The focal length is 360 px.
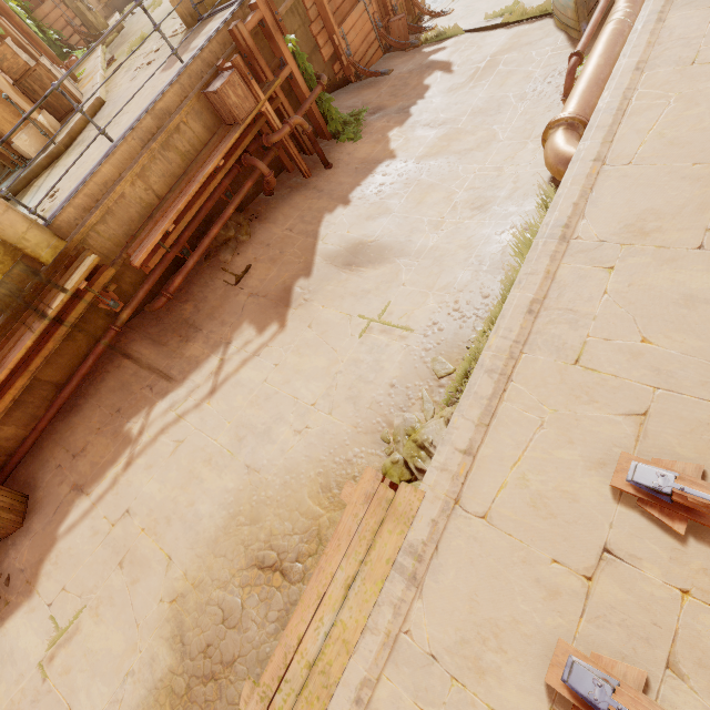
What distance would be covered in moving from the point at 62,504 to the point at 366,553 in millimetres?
4976

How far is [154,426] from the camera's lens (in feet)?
18.8

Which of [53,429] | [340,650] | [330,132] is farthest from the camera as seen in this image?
[330,132]

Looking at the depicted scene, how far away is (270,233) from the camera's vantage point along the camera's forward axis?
25.3 ft

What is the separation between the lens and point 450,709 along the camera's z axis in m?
2.57

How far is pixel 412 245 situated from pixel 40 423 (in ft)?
23.7

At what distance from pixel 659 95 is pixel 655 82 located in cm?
27

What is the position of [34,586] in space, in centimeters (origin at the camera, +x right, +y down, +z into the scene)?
(-429, 310, 476)

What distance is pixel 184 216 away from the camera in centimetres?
683

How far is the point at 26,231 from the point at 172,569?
17.8 feet

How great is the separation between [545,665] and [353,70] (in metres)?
14.2

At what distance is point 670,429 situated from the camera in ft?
9.05

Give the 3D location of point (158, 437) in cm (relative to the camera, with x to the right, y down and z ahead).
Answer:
(-309, 130, 557)

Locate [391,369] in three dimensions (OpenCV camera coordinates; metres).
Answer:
(0.51, 0.21, 5.02)

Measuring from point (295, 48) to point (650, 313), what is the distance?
8783mm

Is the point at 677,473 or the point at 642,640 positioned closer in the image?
the point at 642,640

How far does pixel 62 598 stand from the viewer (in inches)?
181

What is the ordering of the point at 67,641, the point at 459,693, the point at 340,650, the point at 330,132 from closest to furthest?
the point at 459,693
the point at 340,650
the point at 67,641
the point at 330,132

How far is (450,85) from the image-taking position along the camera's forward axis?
926cm

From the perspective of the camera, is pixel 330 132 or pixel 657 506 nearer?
pixel 657 506

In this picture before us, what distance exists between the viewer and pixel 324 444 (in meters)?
4.73

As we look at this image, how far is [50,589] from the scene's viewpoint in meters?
4.70

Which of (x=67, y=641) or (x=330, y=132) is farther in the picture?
(x=330, y=132)
